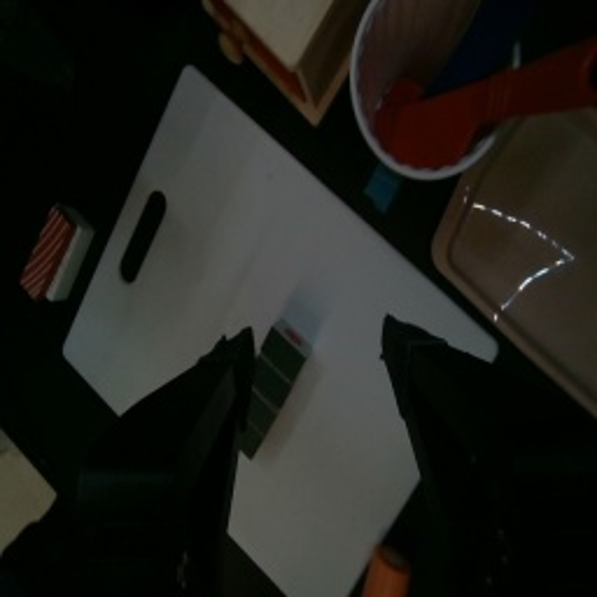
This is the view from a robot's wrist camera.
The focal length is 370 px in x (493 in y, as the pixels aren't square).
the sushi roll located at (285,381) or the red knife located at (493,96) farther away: The sushi roll
